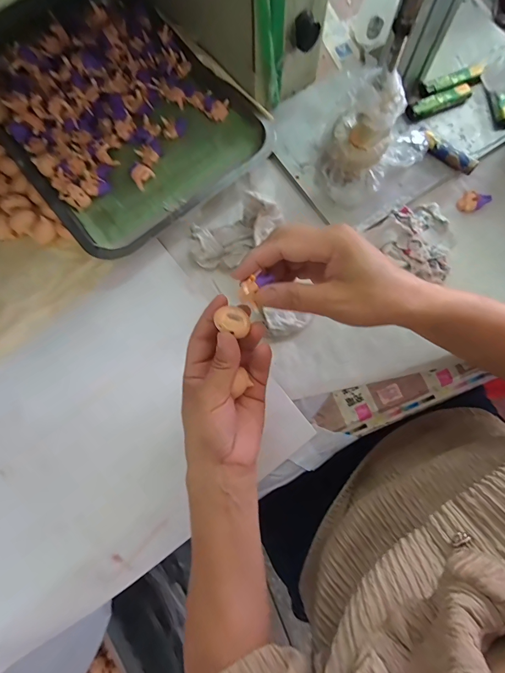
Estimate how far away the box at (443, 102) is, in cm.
41.2
